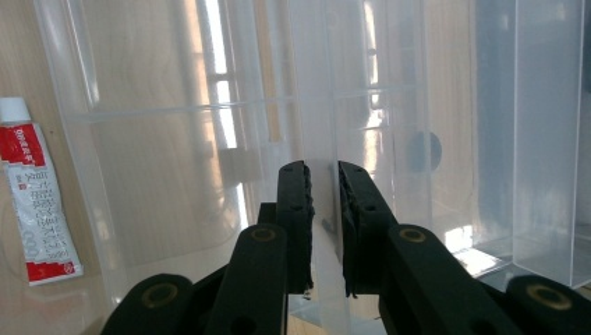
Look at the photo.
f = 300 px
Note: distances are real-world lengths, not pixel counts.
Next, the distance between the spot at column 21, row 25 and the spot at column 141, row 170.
123 mm

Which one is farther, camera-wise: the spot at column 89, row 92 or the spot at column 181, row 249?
The spot at column 181, row 249

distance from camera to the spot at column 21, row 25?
206 mm

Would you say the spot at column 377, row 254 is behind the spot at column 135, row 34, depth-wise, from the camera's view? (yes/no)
No

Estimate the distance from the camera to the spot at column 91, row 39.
213 mm

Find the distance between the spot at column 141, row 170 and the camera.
234 mm

